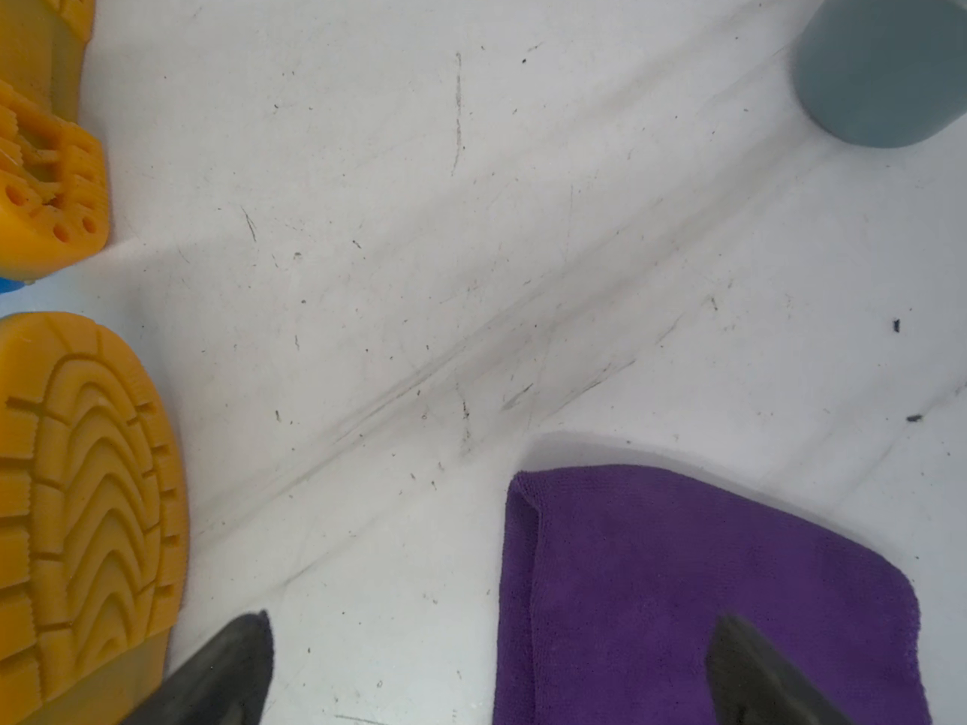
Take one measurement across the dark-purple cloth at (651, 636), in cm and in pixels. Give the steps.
Actual size ≈ 16.1 cm
Endpoints: (499, 636), (917, 636)
Size in pixels = 917 - 499 = 418 px
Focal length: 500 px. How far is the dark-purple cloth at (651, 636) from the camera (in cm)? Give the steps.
Distance from the camera = focal length * actual size / size in pixels = 500 * 16.1 / 418 = 19.3 cm
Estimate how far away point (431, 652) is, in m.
0.204
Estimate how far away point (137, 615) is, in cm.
18.2
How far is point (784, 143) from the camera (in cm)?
23.7
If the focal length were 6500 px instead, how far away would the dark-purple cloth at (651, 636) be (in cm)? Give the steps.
Distance from the camera = focal length * actual size / size in pixels = 6500 * 16.1 / 418 = 250.4 cm
